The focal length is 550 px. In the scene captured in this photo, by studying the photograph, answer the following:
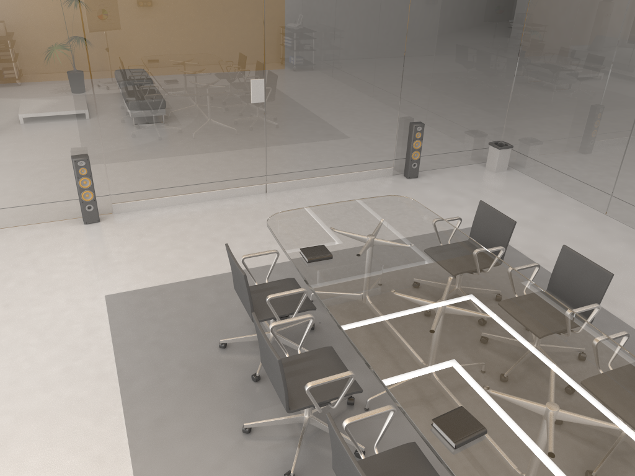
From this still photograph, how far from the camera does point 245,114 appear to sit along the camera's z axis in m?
5.94

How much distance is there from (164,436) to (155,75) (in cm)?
357

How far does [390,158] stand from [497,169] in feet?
4.93

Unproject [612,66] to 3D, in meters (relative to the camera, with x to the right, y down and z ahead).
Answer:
(3.14, -1.83, 5.86)

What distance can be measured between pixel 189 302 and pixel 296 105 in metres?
2.73

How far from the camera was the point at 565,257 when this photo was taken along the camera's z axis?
3.82 metres

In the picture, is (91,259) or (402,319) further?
(91,259)

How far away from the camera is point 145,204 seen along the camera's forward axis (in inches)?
234

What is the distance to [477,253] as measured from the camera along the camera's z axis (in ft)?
12.6

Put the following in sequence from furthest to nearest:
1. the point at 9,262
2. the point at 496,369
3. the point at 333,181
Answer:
1. the point at 333,181
2. the point at 9,262
3. the point at 496,369

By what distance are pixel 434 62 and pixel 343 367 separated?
4607 mm

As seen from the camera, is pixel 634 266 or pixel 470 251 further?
pixel 634 266

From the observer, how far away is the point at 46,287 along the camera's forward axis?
15.1 feet

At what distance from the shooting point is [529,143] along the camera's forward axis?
7.14 metres

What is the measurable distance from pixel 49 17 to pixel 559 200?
18.8ft

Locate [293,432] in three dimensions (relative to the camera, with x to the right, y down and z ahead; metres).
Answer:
(-0.14, 1.17, 3.31)

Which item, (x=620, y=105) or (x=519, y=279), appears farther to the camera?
(x=620, y=105)

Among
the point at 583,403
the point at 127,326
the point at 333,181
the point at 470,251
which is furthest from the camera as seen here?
the point at 333,181

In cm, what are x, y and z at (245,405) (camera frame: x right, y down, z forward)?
(-45, 106, 349)

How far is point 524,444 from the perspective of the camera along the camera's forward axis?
2376 mm

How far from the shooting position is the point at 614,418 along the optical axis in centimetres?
253

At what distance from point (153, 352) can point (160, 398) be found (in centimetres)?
47

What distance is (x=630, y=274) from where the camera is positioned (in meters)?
5.08
